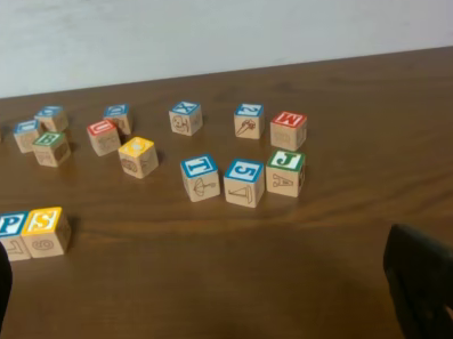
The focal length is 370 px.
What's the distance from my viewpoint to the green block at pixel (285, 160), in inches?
That's 13.5 inches.

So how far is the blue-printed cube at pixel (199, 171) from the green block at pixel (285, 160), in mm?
They're about 81 millimetres apart.

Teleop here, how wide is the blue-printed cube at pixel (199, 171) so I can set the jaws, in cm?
I'd estimate 3.2 centimetres.

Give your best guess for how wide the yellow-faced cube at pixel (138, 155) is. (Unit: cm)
Best guess: 4.1 centimetres.

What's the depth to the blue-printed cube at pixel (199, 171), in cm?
Looks like 34.6 centimetres.

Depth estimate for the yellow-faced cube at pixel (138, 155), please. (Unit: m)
It's 0.387 metres away.

